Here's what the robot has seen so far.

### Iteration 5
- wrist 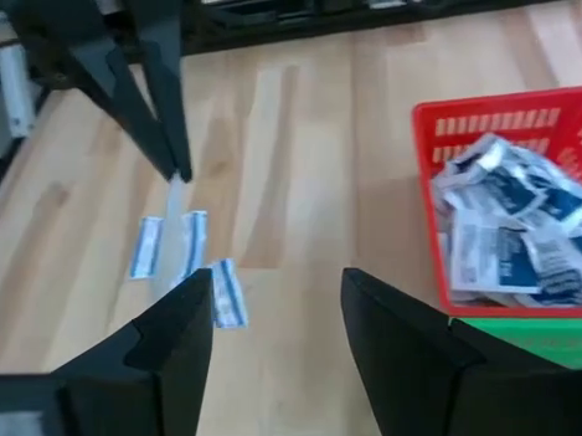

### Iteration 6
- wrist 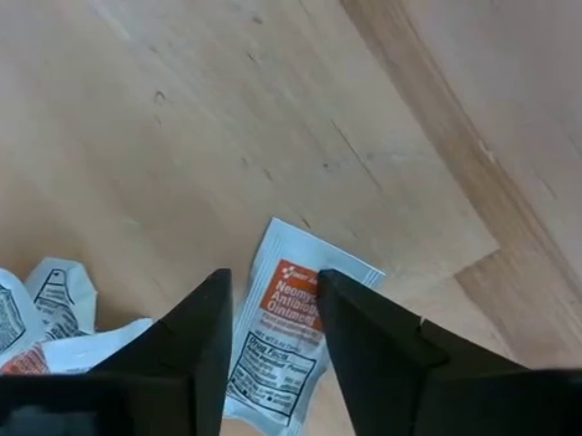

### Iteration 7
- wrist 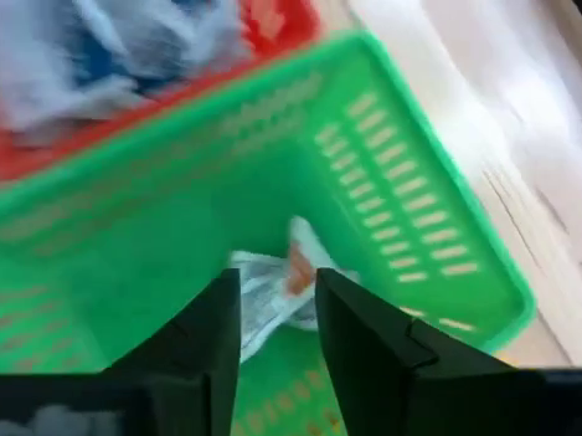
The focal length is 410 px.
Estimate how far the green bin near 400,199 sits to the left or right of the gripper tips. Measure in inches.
right: 1.9
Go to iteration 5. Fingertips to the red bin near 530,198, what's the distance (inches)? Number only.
7.6
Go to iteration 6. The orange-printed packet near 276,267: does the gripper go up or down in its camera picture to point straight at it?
up
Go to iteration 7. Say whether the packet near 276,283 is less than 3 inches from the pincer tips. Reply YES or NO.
YES
